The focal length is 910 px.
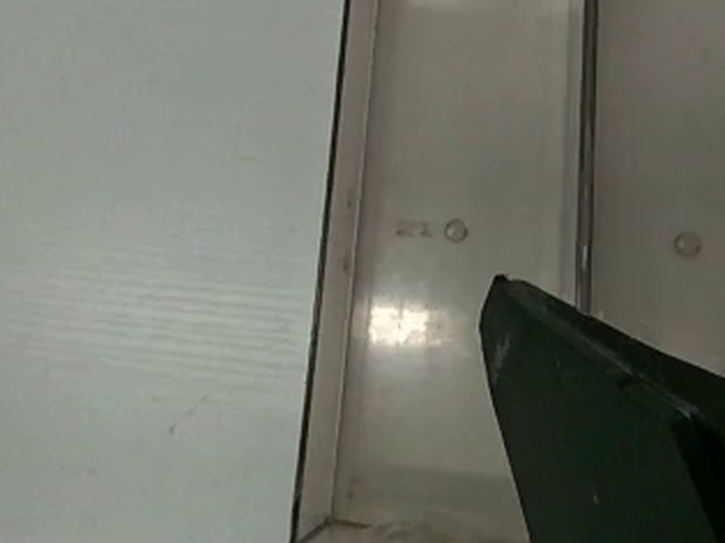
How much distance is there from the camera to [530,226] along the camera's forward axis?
34.1 centimetres

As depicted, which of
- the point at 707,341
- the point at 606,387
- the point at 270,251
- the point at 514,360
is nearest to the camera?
the point at 606,387

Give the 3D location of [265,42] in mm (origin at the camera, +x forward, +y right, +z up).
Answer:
(363, -39, 94)

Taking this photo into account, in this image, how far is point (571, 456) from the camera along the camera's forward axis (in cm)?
11.8

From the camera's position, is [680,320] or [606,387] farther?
[680,320]

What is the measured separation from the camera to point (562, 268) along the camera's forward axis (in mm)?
339

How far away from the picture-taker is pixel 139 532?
0.34 metres

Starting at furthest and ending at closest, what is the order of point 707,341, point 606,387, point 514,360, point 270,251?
point 270,251 → point 707,341 → point 514,360 → point 606,387

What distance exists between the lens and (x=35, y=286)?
14.11 inches

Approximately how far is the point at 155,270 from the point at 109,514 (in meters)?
0.09

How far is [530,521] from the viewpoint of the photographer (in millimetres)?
132

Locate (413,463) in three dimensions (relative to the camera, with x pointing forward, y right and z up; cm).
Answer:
(33.4, 1.6, -6.7)

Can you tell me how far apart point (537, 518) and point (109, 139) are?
0.916 feet

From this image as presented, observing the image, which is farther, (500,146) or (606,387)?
(500,146)

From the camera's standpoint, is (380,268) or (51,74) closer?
(380,268)

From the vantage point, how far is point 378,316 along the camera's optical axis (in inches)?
13.49

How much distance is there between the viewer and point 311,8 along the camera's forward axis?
36.3 centimetres

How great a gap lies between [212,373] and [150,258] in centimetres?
5.2

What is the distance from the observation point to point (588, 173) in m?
0.29

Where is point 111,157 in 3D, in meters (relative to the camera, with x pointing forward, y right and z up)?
(0.363, -0.103, 0.047)

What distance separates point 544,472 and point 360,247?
224 mm

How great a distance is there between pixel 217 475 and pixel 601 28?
0.22 m

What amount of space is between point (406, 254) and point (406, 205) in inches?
0.72
